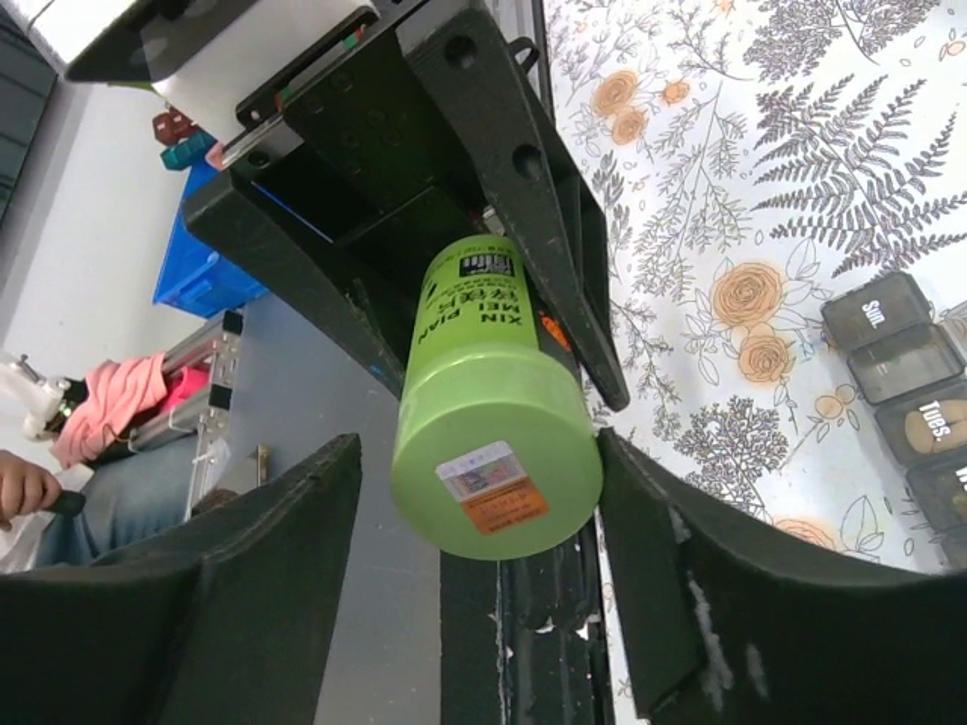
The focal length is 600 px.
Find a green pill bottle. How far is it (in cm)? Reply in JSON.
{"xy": [494, 453], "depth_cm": 13.1}
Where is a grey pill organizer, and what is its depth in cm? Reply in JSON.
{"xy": [904, 358], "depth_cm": 25.8}
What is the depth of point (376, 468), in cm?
51.8
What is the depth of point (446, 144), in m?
0.18
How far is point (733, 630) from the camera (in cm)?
6.8
